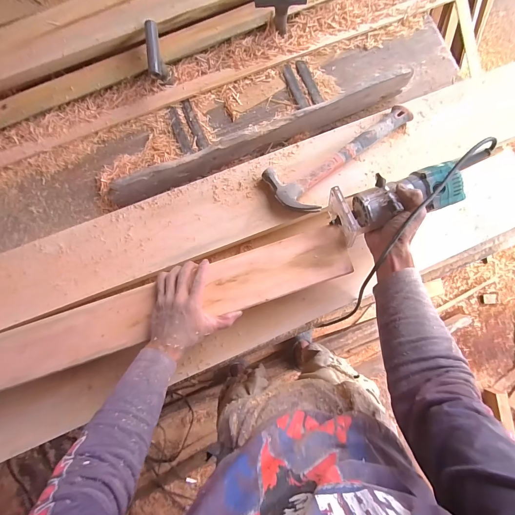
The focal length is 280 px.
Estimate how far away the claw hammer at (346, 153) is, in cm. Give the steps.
Edge pixels: (269, 186), (412, 116)
Physical size parallel to the image plane ≈ 32.6 cm
Size in the image = √((412 − 269)² + (186 − 116)²) = 159 px
Depth = focal length × physical size / size in the image = 280 × 32.6 / 159 = 57.4 cm
